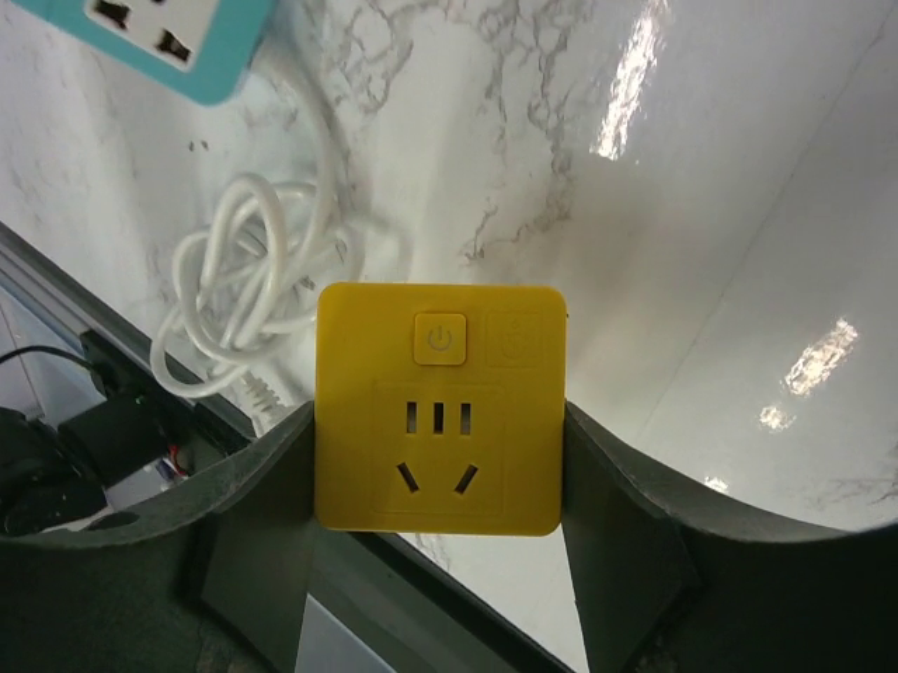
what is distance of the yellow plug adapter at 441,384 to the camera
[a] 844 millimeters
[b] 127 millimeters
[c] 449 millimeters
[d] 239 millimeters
b

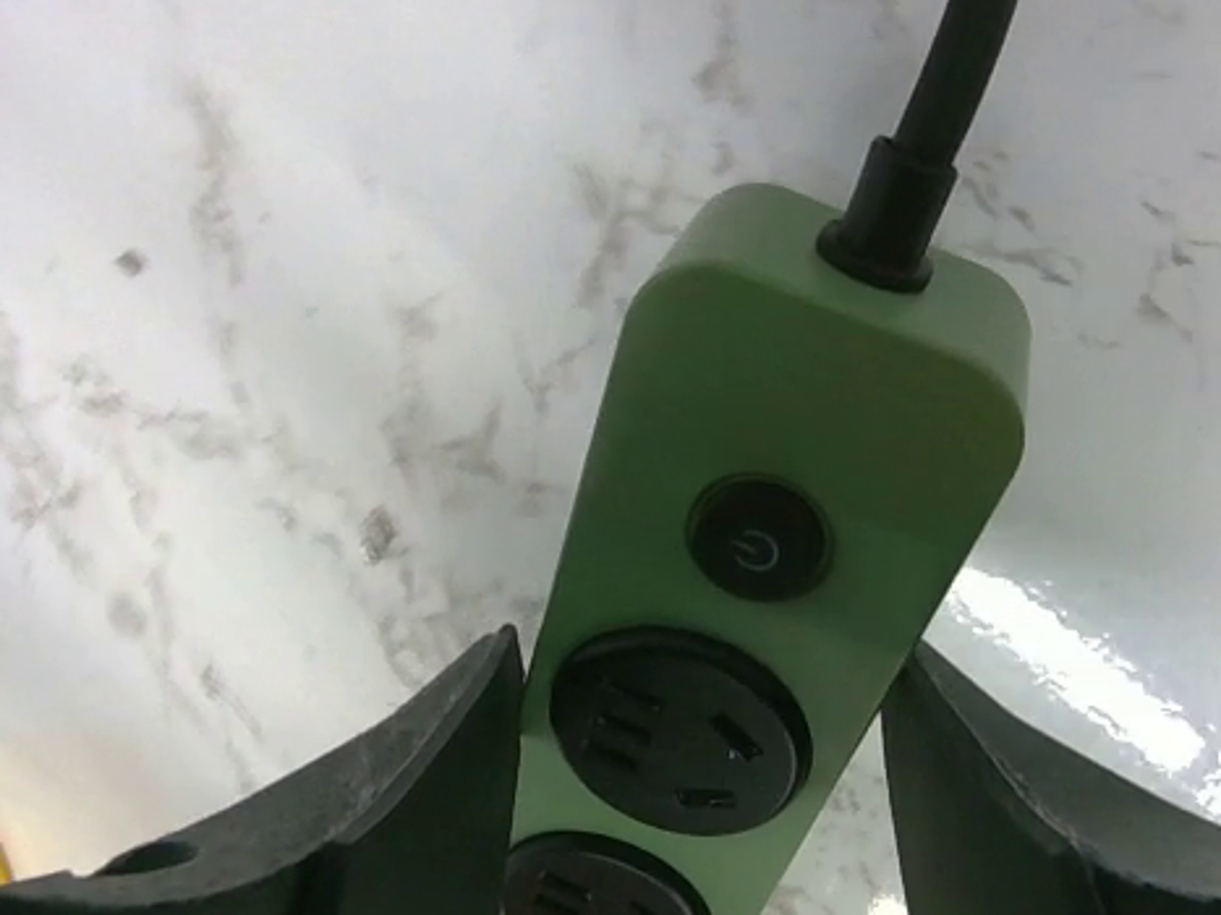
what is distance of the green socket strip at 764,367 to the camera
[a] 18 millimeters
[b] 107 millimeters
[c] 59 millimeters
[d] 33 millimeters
b

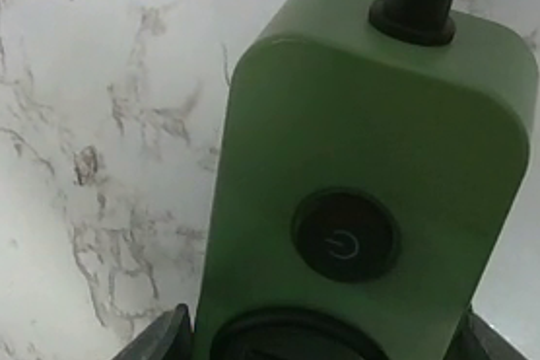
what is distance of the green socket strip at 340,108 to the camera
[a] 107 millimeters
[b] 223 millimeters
a

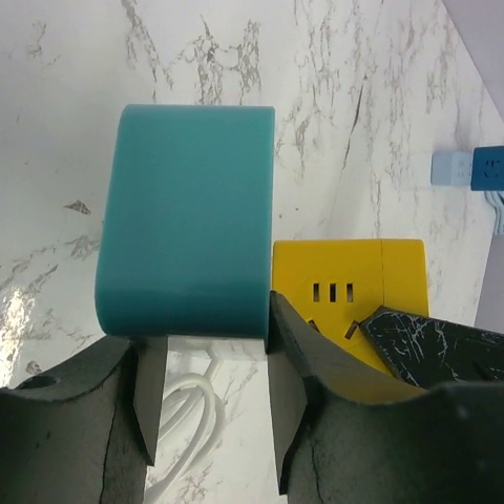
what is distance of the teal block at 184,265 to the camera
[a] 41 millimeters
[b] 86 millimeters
b

